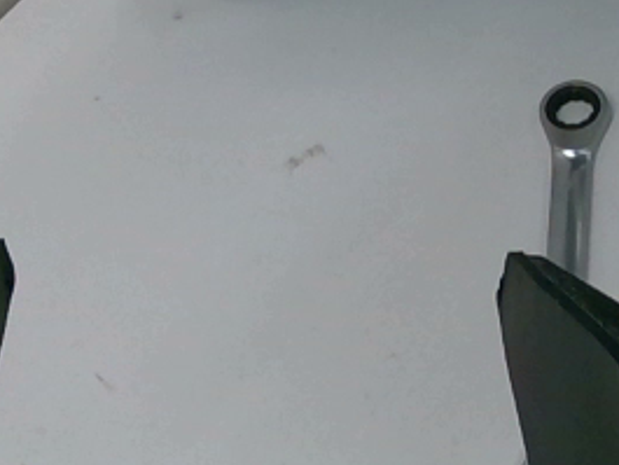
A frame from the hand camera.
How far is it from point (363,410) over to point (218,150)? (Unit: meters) 0.195 m
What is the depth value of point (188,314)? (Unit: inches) 20.7 in
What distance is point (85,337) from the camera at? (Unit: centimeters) 54.4 cm
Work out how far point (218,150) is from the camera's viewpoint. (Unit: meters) 0.573 m
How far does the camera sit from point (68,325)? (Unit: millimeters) 552 mm
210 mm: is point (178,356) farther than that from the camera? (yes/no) yes
